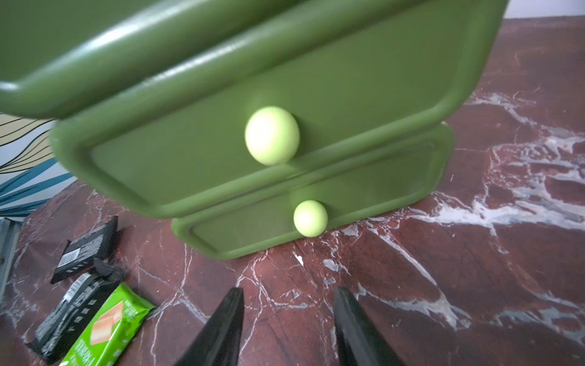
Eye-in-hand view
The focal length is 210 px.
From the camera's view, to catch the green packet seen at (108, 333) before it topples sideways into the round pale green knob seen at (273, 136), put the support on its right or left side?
Right
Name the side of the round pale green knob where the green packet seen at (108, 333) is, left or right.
Left
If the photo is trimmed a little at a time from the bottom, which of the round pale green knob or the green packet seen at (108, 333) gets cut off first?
The green packet
